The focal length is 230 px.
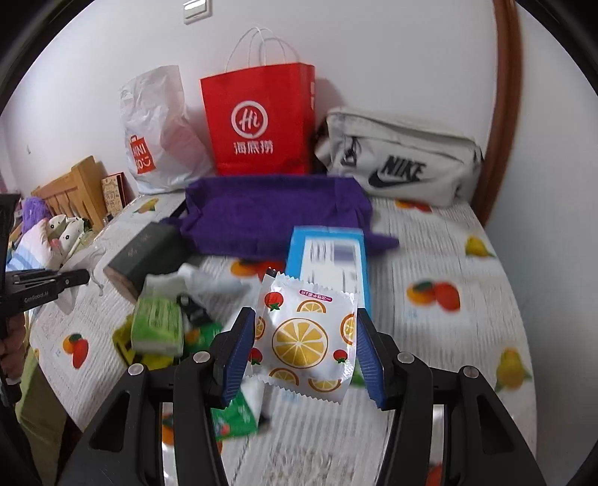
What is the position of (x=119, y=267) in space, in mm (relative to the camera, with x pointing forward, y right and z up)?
(240, -252, -17)

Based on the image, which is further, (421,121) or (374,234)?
(421,121)

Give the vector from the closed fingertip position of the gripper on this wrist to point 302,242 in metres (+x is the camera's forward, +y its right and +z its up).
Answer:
(0.140, -0.003, 0.051)

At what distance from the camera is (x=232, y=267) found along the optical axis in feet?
1.060

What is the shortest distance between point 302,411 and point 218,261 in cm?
24.1

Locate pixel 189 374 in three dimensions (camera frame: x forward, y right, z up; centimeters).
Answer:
(6.2, -3.8, -4.0)

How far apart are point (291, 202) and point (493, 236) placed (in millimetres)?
560

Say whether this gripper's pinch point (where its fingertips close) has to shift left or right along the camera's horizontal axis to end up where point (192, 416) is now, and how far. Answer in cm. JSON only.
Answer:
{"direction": "left", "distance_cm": 3.1}

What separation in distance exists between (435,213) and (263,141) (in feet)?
1.291

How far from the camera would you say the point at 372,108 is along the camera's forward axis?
0.460m

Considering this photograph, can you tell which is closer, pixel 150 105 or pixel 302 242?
pixel 302 242

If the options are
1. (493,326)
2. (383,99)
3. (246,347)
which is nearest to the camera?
(246,347)

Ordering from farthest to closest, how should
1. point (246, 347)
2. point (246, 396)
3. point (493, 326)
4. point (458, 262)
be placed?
1. point (458, 262)
2. point (493, 326)
3. point (246, 396)
4. point (246, 347)

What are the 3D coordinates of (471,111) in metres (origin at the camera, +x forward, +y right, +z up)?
(0.385, 0.430, 0.366)

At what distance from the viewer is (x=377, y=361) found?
0.073 metres

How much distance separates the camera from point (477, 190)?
1.683ft

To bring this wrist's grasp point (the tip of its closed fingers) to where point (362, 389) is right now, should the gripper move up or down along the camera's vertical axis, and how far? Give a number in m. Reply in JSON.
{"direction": "down", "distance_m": 0.098}

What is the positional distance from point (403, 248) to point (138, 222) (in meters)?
0.547

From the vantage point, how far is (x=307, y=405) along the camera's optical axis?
18.6 centimetres

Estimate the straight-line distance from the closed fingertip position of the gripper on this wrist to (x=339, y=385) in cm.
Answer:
4.4

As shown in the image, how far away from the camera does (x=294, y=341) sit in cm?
10.9

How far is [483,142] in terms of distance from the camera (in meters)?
0.427

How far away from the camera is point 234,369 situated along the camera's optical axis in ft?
0.245

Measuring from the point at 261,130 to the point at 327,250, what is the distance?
32.7cm

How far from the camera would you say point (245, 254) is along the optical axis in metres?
0.326

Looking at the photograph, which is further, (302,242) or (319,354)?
(302,242)

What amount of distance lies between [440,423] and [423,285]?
0.186 meters
